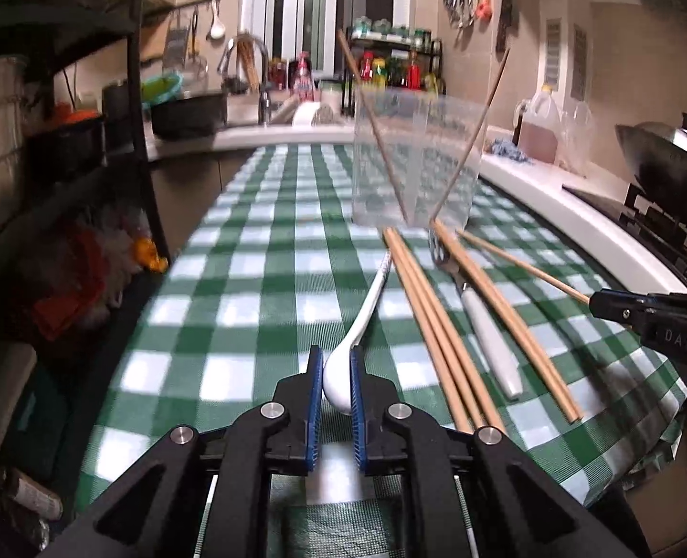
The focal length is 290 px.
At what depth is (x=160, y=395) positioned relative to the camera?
0.447 feet

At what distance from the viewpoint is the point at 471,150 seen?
0.279 m

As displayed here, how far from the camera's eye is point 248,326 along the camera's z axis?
0.623ft

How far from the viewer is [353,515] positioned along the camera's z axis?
9.7 centimetres

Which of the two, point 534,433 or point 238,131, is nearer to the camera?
point 534,433

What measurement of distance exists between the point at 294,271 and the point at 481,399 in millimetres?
174

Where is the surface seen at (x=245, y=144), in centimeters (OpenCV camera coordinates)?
(-25.0, -34.5, 67.0)

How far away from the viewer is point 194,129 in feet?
1.941

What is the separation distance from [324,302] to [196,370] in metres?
0.103

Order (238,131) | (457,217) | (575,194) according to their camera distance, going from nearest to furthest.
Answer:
(457,217) < (575,194) < (238,131)

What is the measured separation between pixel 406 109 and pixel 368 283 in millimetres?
174

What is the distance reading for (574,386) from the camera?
0.490 feet

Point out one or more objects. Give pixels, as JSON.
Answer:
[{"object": "spoon", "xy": [348, 342]}]

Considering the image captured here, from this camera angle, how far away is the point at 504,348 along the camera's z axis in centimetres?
16.8

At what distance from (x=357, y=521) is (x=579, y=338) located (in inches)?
8.70

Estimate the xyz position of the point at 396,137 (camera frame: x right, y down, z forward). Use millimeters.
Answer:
(53, -142, 267)

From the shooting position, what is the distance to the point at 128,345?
161 mm

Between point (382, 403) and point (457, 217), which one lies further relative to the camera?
point (457, 217)
